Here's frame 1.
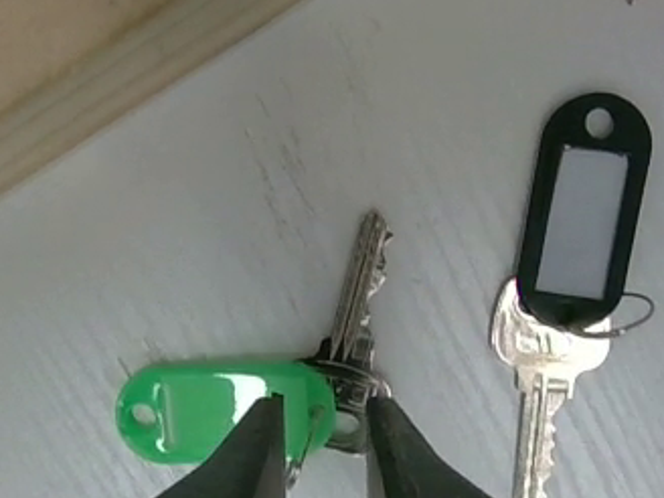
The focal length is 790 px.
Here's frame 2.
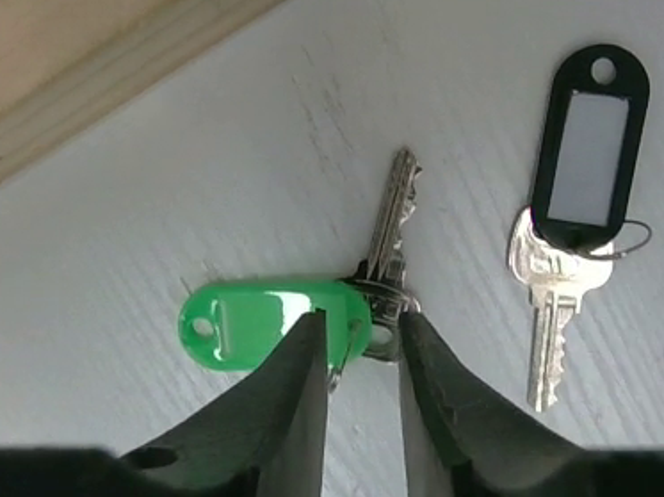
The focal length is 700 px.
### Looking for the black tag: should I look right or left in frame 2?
right

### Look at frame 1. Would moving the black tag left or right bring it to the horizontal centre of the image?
left

